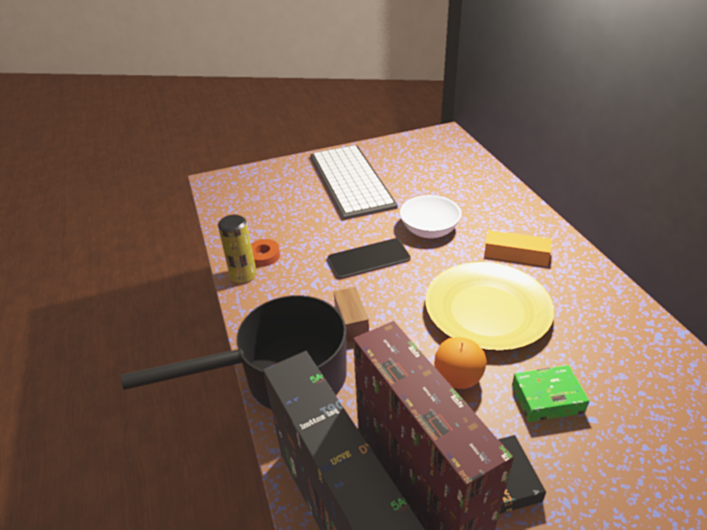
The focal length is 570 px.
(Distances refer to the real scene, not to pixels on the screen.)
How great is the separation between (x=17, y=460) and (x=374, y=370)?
1462mm

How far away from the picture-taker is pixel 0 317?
2054 mm

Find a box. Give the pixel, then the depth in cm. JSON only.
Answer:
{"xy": [550, 393], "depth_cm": 85.5}

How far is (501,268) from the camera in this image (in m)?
1.094

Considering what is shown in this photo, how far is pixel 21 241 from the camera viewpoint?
2.406 m

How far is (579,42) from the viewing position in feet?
3.494

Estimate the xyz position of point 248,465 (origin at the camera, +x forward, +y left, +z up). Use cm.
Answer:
(156.4, 28.7, -55.1)

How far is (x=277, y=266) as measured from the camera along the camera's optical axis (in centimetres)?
115.7

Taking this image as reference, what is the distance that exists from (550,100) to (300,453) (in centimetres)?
90.0

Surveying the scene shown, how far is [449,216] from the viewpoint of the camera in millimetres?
1237

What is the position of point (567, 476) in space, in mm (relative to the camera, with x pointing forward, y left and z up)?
(786, -295, -292)

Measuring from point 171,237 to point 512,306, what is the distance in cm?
172.5

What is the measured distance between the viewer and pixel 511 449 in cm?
79.1

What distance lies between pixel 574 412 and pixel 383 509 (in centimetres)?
42.2

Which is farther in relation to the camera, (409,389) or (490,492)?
(409,389)

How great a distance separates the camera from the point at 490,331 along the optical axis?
3.256ft

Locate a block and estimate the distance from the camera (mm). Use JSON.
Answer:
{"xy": [352, 312], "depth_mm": 986}

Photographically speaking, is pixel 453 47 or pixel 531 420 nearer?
pixel 531 420

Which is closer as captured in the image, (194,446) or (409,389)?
(409,389)

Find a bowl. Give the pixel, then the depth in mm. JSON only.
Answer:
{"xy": [430, 215], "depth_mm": 1258}
